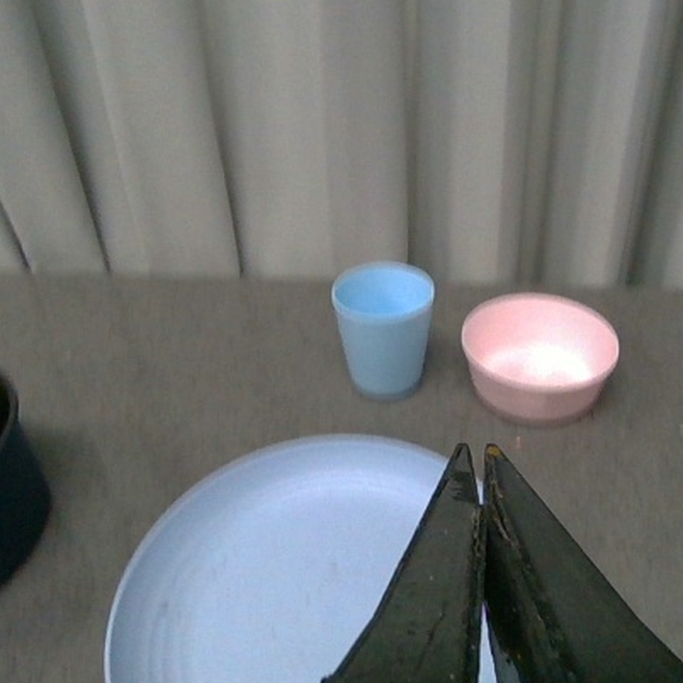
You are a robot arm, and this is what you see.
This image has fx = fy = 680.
Q: TCP to the plate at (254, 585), side/vertical/depth components? [mm]
A: Left 93 millimeters, down 256 millimeters, forward 175 millimeters
